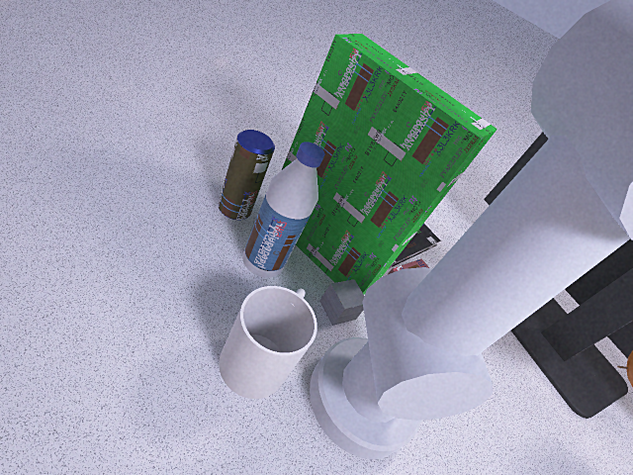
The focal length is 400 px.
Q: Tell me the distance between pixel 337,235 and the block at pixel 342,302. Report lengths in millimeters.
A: ~96 mm
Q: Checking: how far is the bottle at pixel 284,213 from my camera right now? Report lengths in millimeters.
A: ~484 mm
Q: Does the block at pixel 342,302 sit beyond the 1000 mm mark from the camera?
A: no
